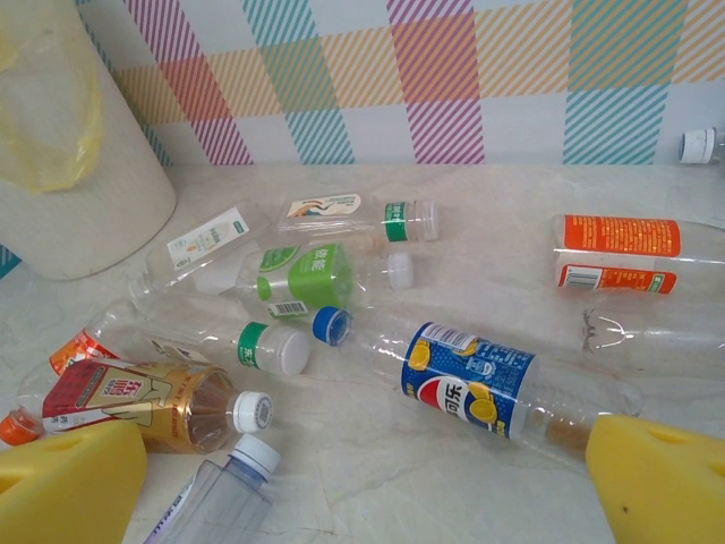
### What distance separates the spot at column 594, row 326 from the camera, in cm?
roughly 29.6 centimeters

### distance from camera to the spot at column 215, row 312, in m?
roughly 0.402 meters

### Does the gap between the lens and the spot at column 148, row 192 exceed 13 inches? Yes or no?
yes

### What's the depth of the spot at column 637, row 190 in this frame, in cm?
roughly 43.4 centimeters

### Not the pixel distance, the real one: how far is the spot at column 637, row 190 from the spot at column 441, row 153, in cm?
roughly 22.0 centimeters

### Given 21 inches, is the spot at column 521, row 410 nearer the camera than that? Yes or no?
yes

